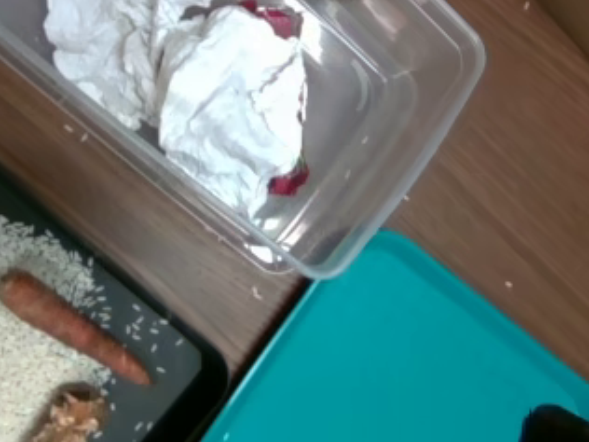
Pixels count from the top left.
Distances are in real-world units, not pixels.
The spot at 338,8 and the spot at 317,349 are 25.4 cm apart.
The spot at 81,127 and the spot at 217,235 are 12.2 cm apart.
The spot at 554,28 and the spot at 522,278 are 21.4 cm apart.
Relative to the camera, the spot at 81,127 sits at a depth of 40.1 cm.
From the camera's viewpoint, the farther of the spot at 554,28 and the spot at 217,235 is the spot at 554,28.
Measured from the camera, the spot at 66,45 is 38.0 cm away.
The spot at 317,349 is at a depth of 46.4 cm.
Relative to the camera, the spot at 522,278 sits at a depth of 53.0 cm.
